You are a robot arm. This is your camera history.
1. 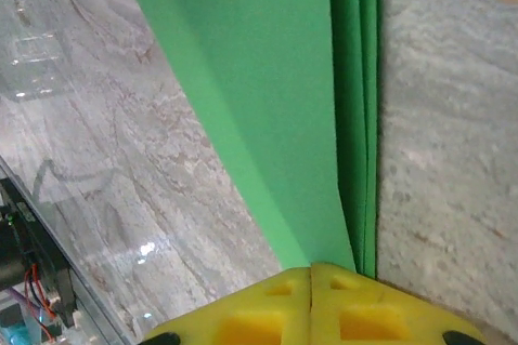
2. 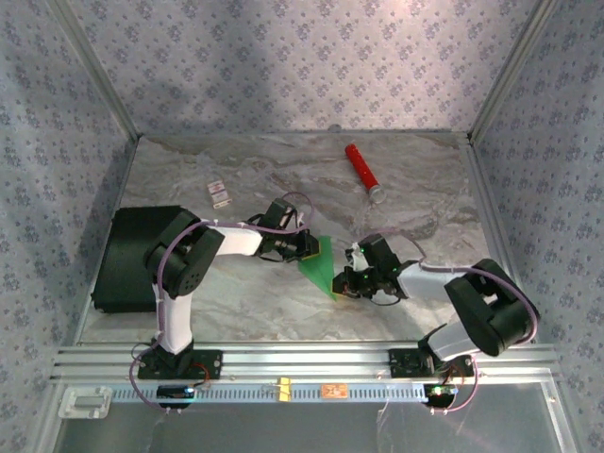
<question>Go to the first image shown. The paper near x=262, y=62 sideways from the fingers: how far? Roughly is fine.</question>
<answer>1 centimeter to the left.</answer>
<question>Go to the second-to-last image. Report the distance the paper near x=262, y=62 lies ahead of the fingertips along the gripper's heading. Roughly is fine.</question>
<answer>2 centimeters.</answer>
